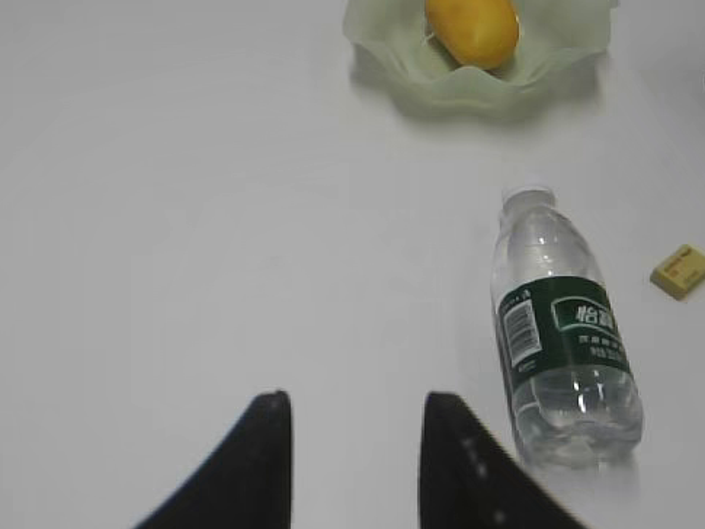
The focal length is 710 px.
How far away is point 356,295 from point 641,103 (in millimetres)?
290

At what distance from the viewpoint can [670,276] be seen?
0.44 metres

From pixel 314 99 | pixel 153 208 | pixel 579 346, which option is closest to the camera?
pixel 579 346

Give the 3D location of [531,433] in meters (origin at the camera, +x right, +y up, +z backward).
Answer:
(0.087, -0.082, -0.353)

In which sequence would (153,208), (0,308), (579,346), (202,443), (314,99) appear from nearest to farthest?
1. (579,346)
2. (202,443)
3. (0,308)
4. (153,208)
5. (314,99)

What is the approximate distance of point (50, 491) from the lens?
36.1cm

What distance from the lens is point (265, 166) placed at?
0.52 m

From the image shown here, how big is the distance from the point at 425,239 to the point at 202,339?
15.7 centimetres

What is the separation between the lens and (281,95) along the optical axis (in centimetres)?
56.8

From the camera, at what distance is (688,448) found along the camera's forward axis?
1.240 ft

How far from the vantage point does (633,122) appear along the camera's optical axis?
54.6 centimetres

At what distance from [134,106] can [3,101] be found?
0.10m

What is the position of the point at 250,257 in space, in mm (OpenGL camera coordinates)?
(-66, 4, -459)

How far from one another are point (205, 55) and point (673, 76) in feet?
1.26

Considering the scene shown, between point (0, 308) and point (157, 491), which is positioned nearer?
point (157, 491)

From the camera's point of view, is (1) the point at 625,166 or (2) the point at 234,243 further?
(1) the point at 625,166

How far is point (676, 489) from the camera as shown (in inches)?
14.34

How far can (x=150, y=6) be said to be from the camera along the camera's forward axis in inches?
25.60

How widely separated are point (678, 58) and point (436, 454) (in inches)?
23.29

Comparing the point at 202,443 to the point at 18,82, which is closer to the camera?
the point at 202,443

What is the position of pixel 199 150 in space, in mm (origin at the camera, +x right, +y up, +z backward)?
(-113, 85, -526)

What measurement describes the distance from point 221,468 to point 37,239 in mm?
426

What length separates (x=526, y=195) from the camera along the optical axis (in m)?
0.43
